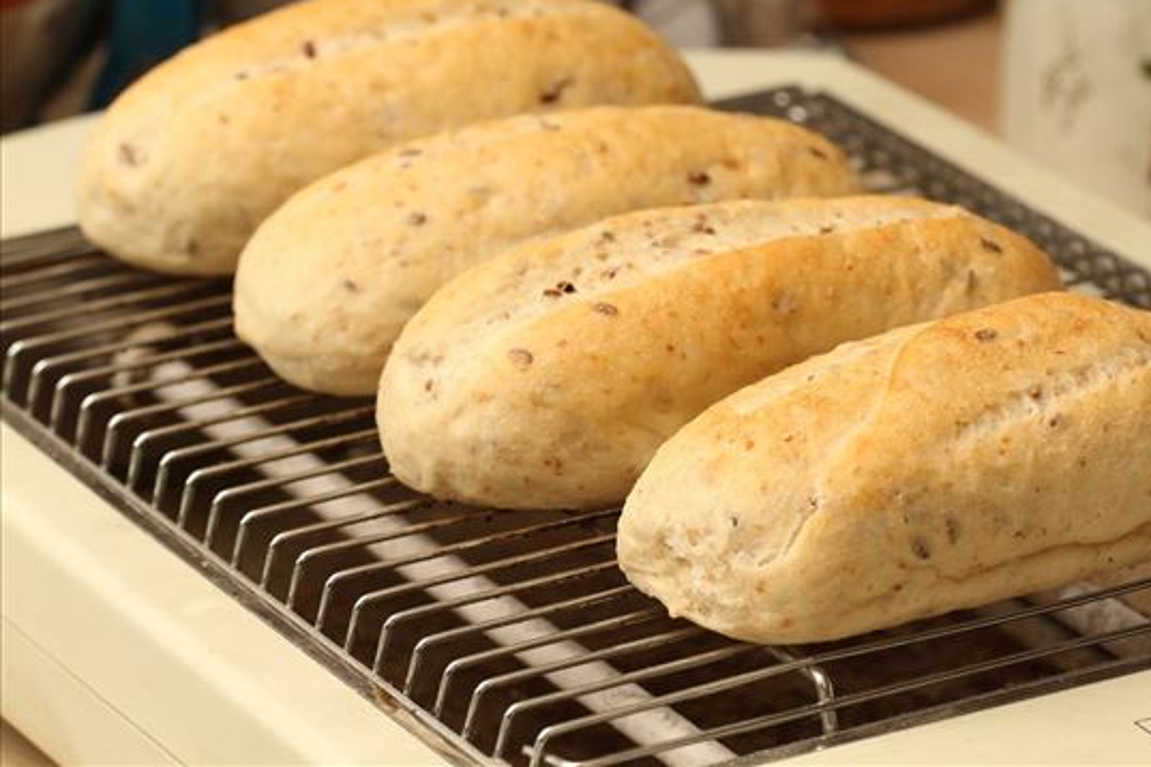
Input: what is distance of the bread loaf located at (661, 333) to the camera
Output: 38.2 in
